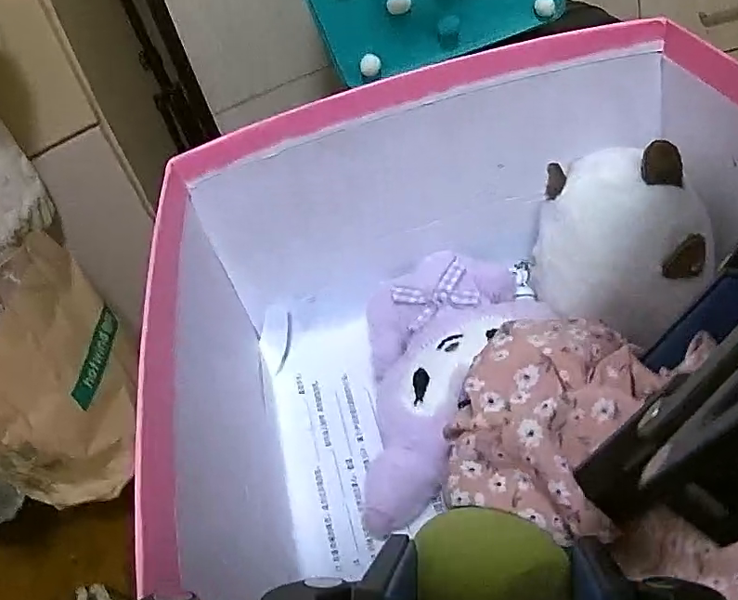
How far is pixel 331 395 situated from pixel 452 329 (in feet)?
0.241

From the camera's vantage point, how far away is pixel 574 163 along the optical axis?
0.253 m

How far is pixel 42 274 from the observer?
944 mm

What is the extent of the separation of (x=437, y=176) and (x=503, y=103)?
0.040 metres

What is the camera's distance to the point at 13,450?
85.7 cm

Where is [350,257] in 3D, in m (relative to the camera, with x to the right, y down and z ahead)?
(-0.008, -0.018, 0.295)

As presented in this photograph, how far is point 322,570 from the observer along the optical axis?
0.754ft

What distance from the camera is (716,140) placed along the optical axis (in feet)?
0.762

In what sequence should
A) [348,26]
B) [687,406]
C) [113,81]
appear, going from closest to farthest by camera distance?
[687,406]
[348,26]
[113,81]

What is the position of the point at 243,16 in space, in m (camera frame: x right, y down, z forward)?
(-0.181, -0.387, 0.886)

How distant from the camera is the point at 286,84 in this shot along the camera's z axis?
3.160 ft

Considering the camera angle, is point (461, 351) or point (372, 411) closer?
point (461, 351)

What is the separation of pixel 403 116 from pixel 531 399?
0.132 meters

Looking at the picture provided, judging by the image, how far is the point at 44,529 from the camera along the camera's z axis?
116.6cm

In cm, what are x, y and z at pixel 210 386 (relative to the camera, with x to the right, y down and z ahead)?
(-5.0, 2.6, 21.4)

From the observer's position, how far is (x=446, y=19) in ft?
2.554

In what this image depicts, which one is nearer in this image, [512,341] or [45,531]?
[512,341]

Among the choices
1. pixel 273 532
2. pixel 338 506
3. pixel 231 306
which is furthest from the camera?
pixel 231 306

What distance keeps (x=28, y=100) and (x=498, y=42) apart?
0.708 metres

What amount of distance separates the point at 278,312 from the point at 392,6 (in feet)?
1.847

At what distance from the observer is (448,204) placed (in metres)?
0.285

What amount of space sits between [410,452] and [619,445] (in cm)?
10.1
